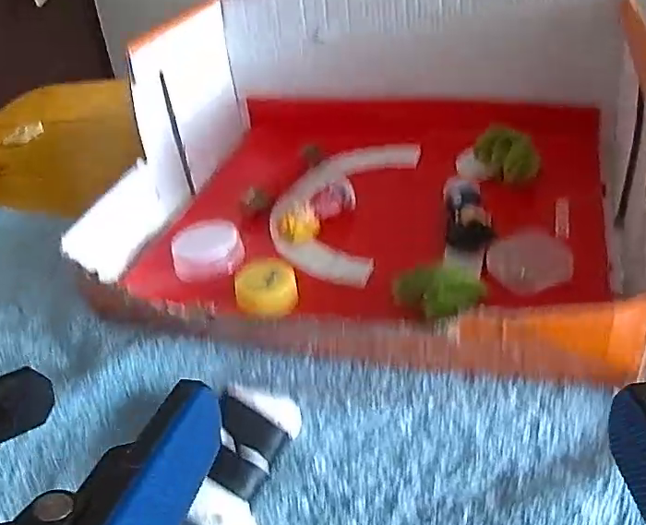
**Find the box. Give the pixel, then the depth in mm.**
<508, 340>, 213 millimetres

